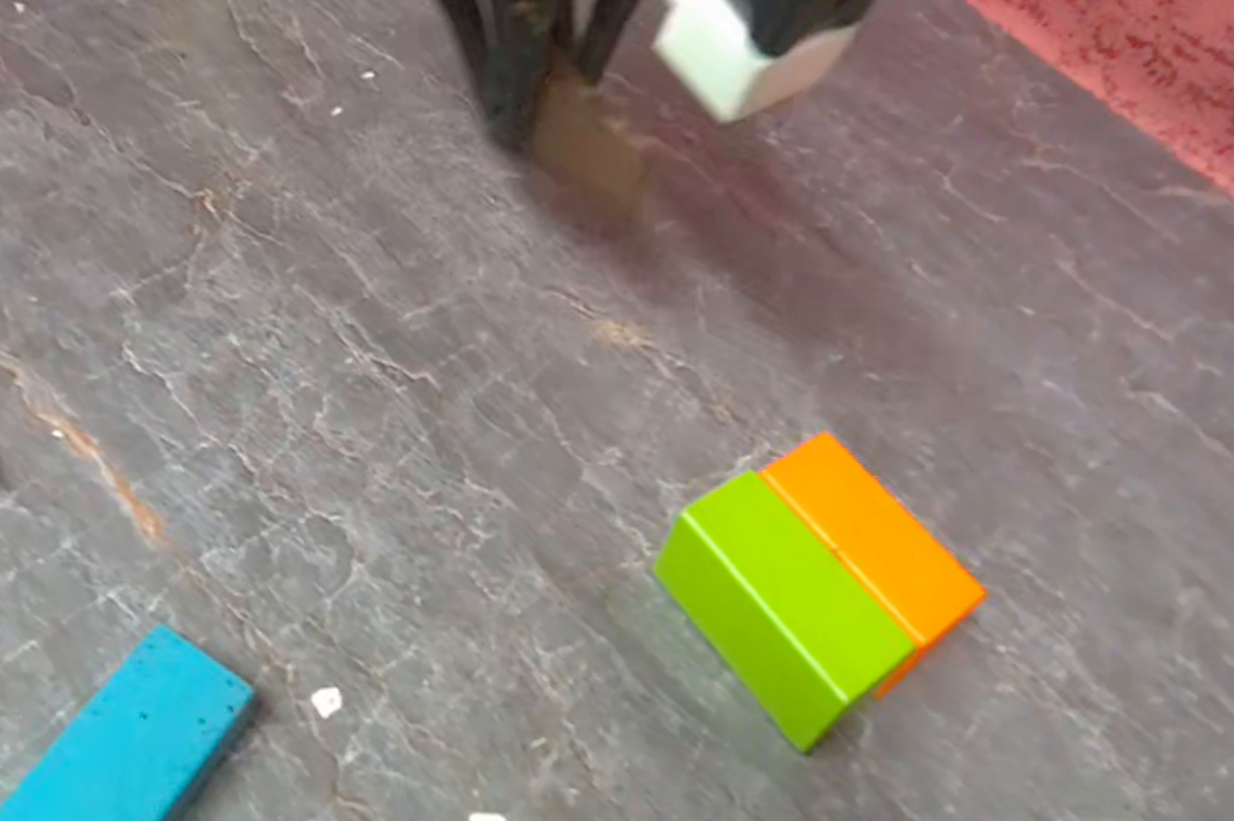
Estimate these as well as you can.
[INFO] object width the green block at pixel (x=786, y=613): 3.9 centimeters
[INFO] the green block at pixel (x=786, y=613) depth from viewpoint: 26.8 centimeters
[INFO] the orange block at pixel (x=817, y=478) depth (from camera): 29.8 centimeters
